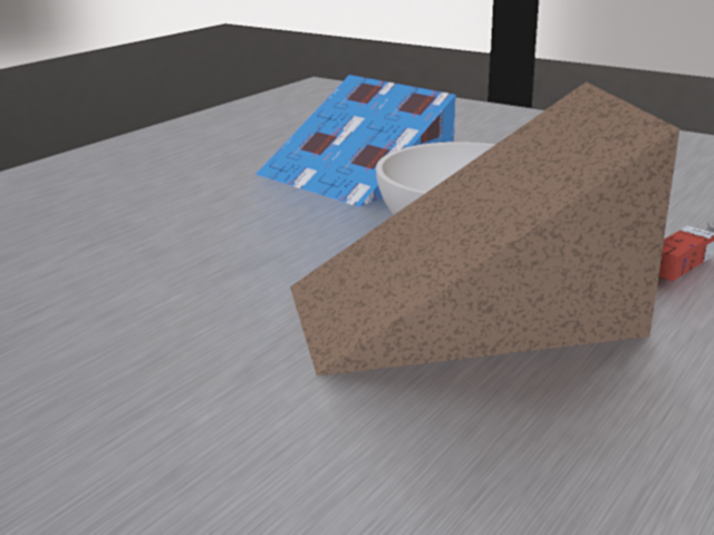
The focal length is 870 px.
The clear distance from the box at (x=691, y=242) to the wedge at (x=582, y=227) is 3.7 cm.
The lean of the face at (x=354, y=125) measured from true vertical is 62 deg.
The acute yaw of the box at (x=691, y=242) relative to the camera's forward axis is 46 deg.
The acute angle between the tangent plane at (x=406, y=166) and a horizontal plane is 75 deg.
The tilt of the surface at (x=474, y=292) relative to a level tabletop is 90 deg.
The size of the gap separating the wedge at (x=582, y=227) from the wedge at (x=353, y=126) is 12.6 cm.
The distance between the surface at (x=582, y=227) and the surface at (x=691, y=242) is 14.5 cm.
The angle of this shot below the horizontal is 25 deg.
